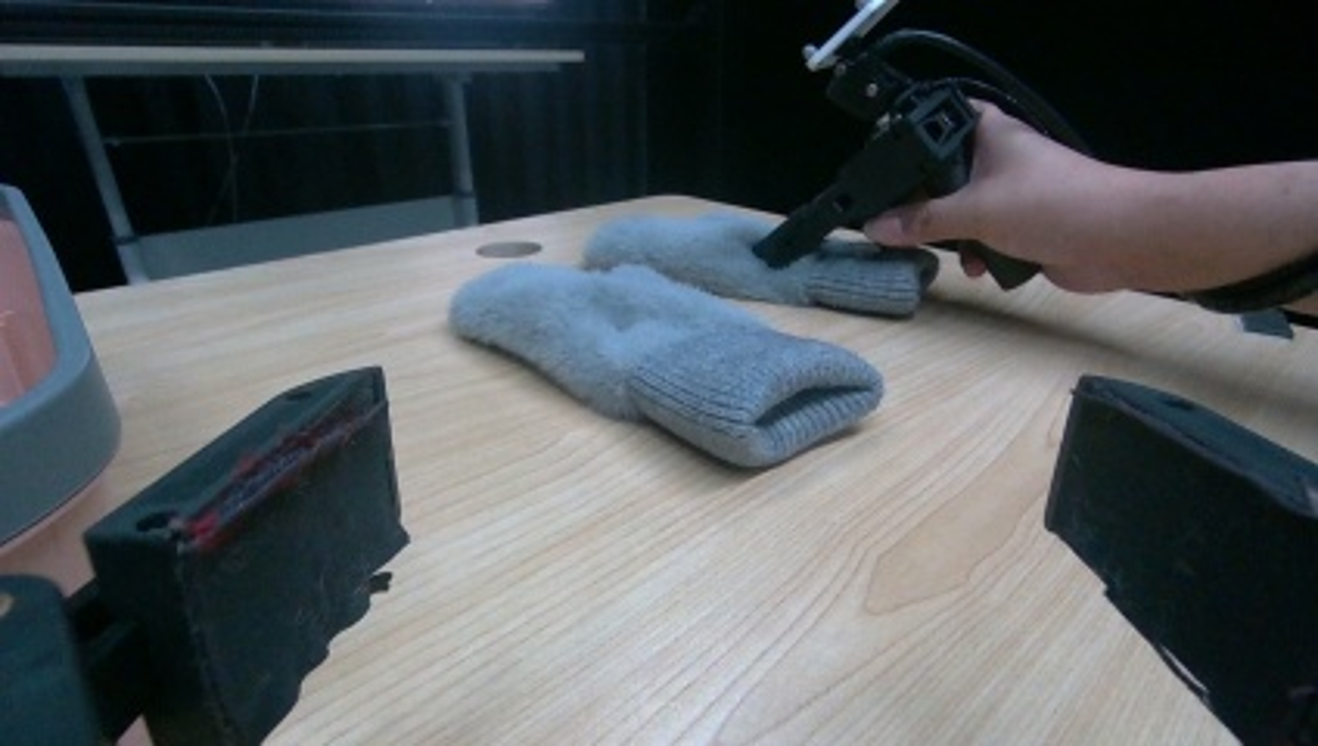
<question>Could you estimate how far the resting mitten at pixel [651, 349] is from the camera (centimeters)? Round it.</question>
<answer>The resting mitten at pixel [651, 349] sits 27 cm from the camera.</answer>
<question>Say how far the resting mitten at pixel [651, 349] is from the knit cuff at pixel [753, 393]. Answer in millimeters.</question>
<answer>Measured point to point, the resting mitten at pixel [651, 349] and the knit cuff at pixel [753, 393] are 55 mm apart.</answer>
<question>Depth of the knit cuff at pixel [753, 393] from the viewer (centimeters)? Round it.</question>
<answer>From where the picture was taken, the knit cuff at pixel [753, 393] is about 24 cm away.</answer>
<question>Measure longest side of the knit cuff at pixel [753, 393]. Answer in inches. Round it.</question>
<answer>The longest measurement of the knit cuff at pixel [753, 393] is around 4 in.</answer>
